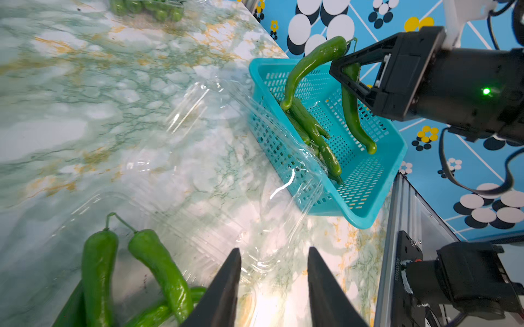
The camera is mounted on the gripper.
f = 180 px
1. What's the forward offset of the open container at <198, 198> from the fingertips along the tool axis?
12.6 cm.
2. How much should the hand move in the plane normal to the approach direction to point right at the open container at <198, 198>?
Left by 9.4 cm, down by 6.9 cm.
